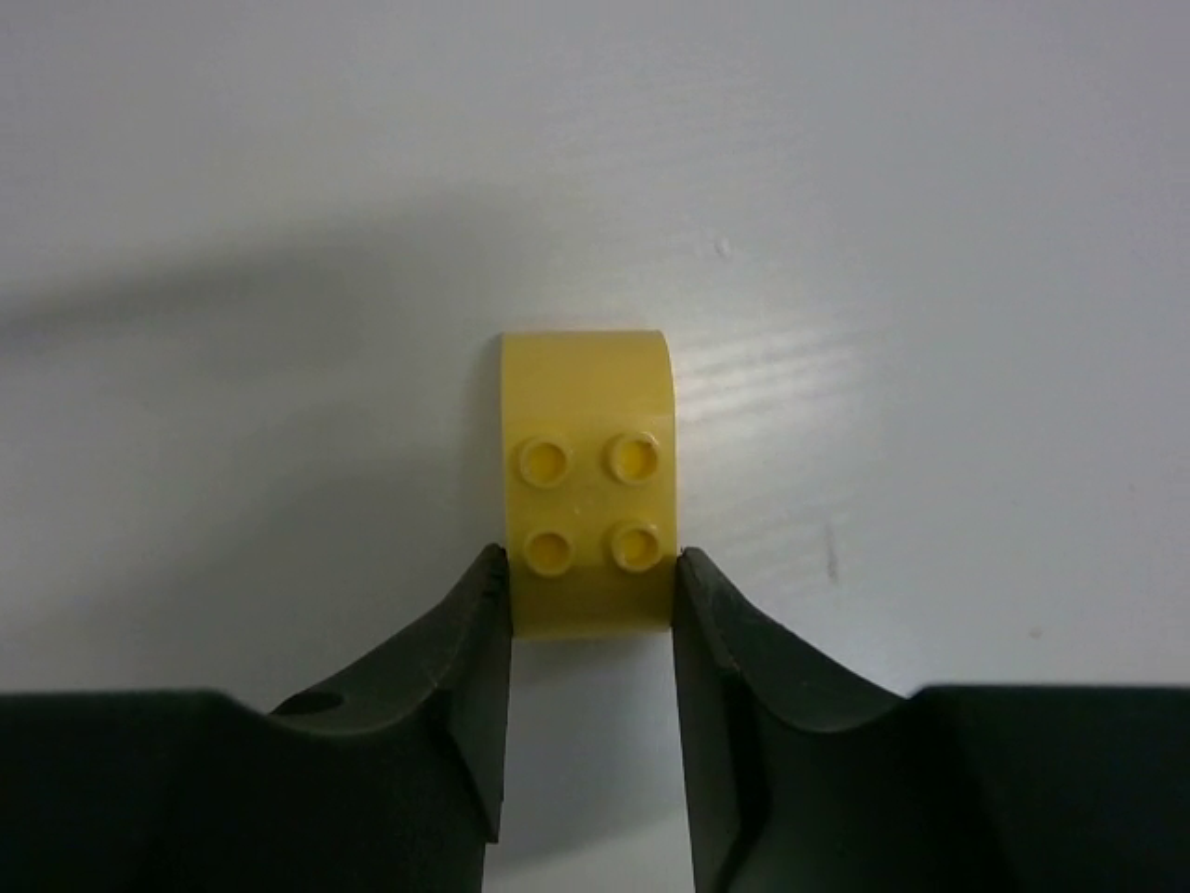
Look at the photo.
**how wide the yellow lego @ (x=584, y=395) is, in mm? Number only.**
30

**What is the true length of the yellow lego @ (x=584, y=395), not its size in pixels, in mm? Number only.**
56

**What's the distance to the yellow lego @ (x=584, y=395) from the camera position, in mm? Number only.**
130

